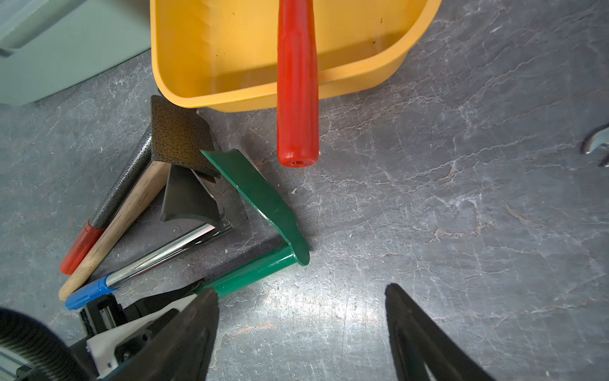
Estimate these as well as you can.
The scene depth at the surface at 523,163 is 17.1 centimetres.
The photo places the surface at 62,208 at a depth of 38.5 centimetres.
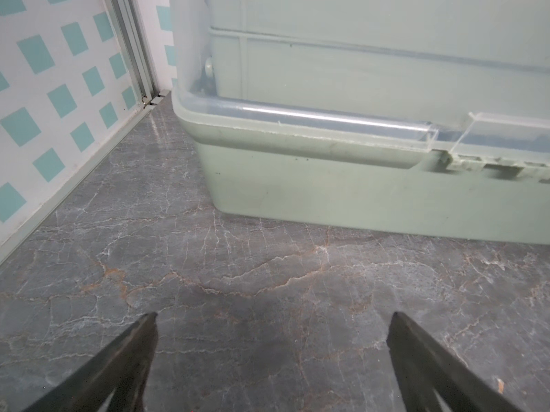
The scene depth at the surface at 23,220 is 26.1 centimetres.
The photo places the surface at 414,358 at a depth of 8.1 centimetres.
